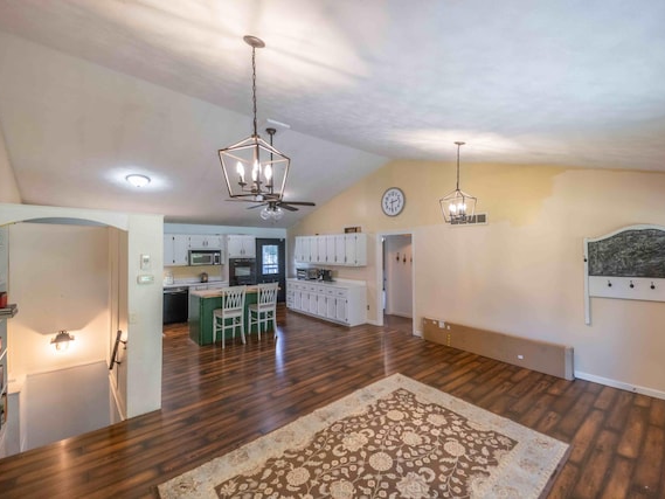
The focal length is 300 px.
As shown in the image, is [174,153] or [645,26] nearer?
[645,26]

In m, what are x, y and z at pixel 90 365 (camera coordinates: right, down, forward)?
(-3.90, 1.87, 4.95)

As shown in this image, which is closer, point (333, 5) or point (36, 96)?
point (333, 5)

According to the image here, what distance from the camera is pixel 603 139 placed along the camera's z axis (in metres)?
2.27

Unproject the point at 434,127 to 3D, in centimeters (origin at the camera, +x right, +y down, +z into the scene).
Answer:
(103, -123, 298)

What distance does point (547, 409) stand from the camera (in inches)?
122

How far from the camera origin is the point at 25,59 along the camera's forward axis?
10.0 ft

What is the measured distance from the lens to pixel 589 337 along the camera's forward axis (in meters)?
3.76

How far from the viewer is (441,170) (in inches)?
212

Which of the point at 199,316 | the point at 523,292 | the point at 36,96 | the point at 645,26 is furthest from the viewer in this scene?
the point at 199,316

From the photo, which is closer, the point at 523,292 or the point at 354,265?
the point at 523,292

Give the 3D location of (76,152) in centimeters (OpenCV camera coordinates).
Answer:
(-369, -140, 443)

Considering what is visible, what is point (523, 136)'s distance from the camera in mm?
2650

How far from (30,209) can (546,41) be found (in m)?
3.98

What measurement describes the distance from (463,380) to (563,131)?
3.07 metres

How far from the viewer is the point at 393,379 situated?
12.8 ft

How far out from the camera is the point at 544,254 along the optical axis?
415cm

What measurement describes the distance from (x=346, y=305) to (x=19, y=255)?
5.37 metres

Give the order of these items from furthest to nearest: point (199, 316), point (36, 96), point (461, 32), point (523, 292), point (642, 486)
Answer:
point (199, 316) → point (523, 292) → point (36, 96) → point (642, 486) → point (461, 32)

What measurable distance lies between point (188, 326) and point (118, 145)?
3771 mm

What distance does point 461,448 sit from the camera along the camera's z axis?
2554 mm

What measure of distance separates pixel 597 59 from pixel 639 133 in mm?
1199

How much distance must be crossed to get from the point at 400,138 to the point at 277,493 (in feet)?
12.2
